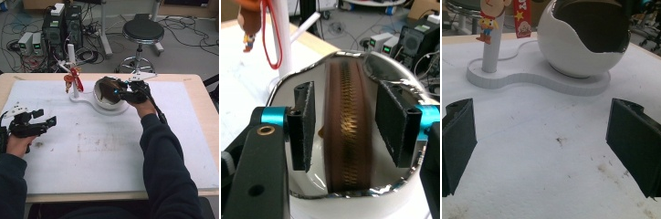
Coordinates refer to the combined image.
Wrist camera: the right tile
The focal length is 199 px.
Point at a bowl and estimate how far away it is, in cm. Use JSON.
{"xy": [577, 58], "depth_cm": 26.6}
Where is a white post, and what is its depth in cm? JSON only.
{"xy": [491, 55], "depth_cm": 25.3}
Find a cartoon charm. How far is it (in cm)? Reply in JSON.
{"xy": [488, 21], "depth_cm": 19.5}
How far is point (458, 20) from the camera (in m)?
2.004
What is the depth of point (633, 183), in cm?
19.3
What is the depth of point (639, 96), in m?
0.340
